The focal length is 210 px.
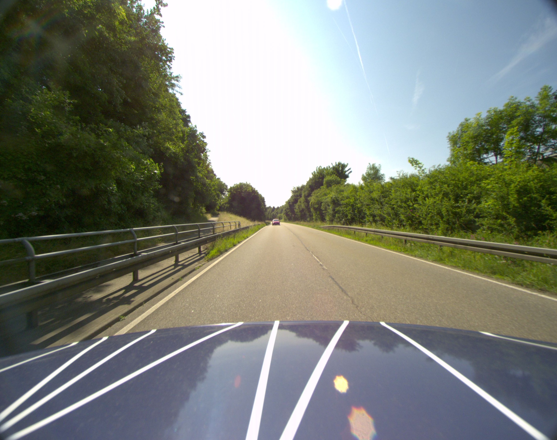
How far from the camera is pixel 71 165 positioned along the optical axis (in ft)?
18.4

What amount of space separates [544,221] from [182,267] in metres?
11.8

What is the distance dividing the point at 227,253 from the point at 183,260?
218cm

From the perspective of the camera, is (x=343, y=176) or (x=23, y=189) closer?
(x=23, y=189)

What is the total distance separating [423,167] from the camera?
480 inches

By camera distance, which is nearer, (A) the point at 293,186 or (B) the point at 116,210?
(B) the point at 116,210

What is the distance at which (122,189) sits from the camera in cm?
867

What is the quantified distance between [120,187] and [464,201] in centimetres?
1607

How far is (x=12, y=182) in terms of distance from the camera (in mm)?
4690

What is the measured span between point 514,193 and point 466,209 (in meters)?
1.38

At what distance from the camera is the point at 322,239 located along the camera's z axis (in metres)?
14.5

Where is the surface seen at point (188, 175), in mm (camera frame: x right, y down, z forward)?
(-8346, -4146, 19001)

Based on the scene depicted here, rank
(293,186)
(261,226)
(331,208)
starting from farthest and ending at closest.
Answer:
(293,186)
(261,226)
(331,208)

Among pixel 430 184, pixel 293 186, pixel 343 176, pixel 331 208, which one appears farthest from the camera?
pixel 293 186

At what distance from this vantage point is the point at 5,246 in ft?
17.7

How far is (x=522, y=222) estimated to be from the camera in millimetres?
7240

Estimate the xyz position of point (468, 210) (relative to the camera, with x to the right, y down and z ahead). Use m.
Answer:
(8.71, -0.42, 9.45)

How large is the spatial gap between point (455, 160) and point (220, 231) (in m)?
16.0

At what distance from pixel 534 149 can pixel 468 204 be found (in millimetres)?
8846

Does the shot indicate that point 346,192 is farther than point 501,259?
Yes

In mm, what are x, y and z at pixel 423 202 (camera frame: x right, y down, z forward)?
(8269, -1013, 11695)

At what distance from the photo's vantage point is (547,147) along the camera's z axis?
10.5 m

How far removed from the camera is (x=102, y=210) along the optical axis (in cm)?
834
